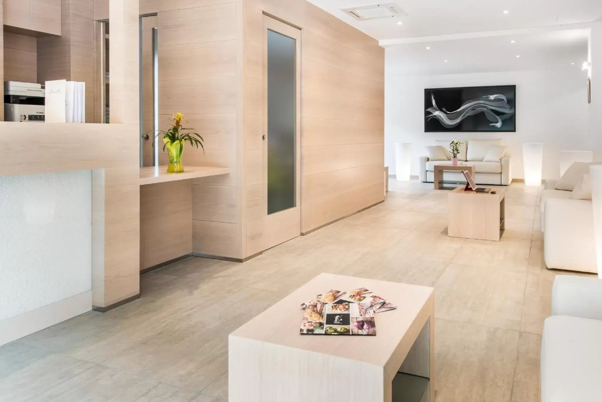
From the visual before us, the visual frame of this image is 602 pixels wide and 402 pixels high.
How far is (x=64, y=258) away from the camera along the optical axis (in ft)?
9.87

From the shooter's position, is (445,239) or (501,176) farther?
(501,176)

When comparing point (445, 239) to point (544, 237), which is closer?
point (544, 237)

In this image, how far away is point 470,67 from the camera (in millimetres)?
10856

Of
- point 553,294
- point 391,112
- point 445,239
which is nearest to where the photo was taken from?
point 553,294

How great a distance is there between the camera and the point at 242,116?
4.30 meters

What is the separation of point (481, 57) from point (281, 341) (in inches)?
363

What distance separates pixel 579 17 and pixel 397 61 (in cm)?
390

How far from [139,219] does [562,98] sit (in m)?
10.5

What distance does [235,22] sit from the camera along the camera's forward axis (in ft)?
13.9

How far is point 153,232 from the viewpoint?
416 centimetres

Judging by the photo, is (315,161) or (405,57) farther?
(405,57)

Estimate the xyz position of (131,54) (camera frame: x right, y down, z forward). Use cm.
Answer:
(-110, -95, 324)

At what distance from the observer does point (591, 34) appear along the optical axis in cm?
710

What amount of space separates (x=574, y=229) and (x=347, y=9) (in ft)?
12.2

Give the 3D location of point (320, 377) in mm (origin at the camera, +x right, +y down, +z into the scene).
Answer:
(57, 527, 1489)

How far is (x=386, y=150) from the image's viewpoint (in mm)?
13122

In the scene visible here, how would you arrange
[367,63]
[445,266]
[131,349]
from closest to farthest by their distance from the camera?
[131,349] → [445,266] → [367,63]

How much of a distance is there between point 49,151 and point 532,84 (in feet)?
36.0

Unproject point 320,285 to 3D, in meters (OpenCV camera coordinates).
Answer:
(0.09, 0.38, 2.24)

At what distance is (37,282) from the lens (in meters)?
2.84

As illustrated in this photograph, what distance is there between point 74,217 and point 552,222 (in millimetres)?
3595

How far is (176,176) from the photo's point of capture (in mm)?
3612
